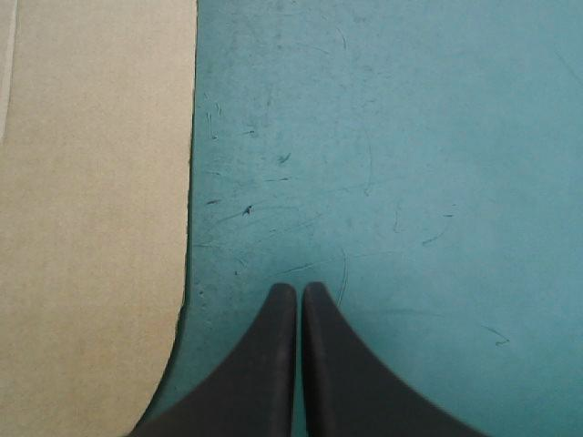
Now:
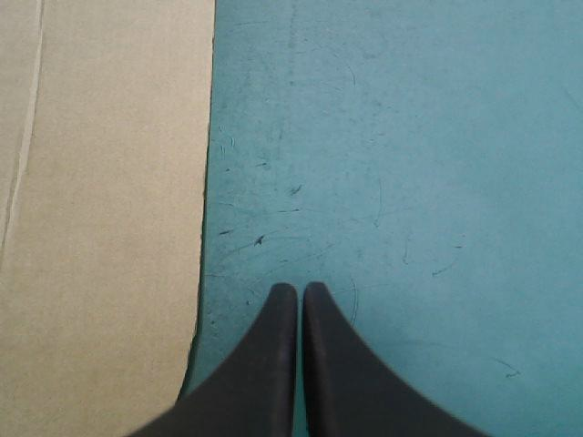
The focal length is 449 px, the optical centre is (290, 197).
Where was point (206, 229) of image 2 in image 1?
[192, 199]
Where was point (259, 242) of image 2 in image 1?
[247, 212]
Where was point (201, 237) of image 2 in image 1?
[188, 206]
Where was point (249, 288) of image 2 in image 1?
[237, 258]
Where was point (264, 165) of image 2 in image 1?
[252, 133]
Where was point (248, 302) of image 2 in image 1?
[236, 272]
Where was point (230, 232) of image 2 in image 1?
[218, 202]
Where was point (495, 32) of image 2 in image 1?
out of view
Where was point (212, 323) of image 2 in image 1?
[200, 293]
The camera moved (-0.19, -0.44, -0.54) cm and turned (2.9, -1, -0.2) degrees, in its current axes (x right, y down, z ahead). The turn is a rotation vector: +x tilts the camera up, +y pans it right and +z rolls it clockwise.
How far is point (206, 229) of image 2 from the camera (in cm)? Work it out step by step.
Same point in image 1: (192, 199)
Lens distortion: small
With the camera's turn undone = (192, 199) rotated by (-2.9, 1, 0.2) degrees = (200, 221)
Disparity in y = 221 − 229 = -8 px, too small to triangulate
Depth by eye ≈ 23.6 cm
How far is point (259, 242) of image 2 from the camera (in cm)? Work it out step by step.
Same point in image 1: (247, 212)
Lens distortion: small
With the camera's turn undone = (247, 212) rotated by (-2.9, 1, 0.2) degrees = (255, 235)
Disparity in y = 235 − 242 = -7 px, too small to triangulate
Depth by eye ≈ 23.4 cm
